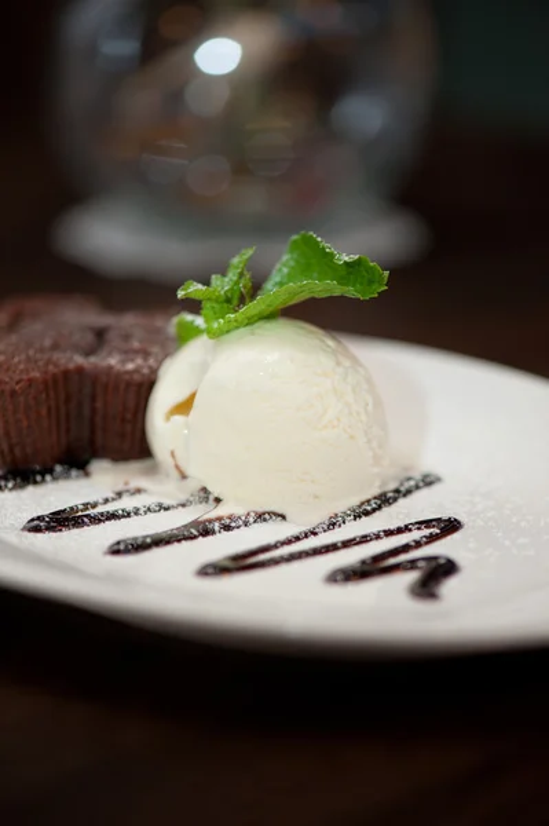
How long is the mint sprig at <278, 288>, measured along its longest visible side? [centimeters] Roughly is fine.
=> Somewhere around 5 centimeters.
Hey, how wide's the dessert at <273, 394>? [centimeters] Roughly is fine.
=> About 5 centimeters across.
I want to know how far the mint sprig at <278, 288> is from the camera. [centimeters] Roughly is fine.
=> 41 centimeters.
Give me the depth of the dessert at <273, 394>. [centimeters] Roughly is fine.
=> Roughly 40 centimeters from the viewpoint.
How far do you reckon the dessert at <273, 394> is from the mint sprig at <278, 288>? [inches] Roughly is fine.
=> The distance is about 1 inch.
